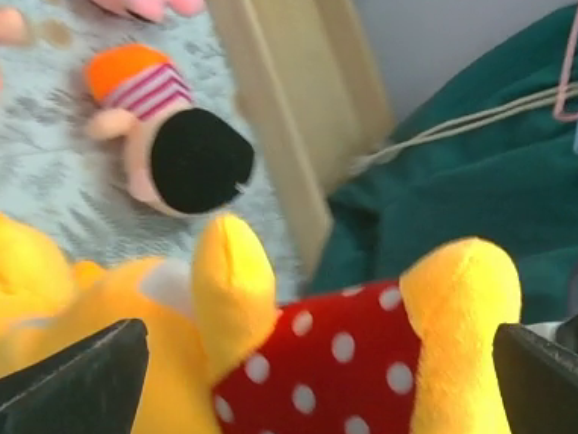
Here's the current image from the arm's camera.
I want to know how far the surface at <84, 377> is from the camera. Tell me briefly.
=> The depth is 11.1 cm.
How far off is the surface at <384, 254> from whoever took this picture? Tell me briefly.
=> About 63.4 cm from the camera.
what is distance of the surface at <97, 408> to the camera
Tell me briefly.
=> Around 11.8 cm.
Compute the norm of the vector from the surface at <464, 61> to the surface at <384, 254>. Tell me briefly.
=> My estimate is 37.0 cm.
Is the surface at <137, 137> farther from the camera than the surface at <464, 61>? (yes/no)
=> No.
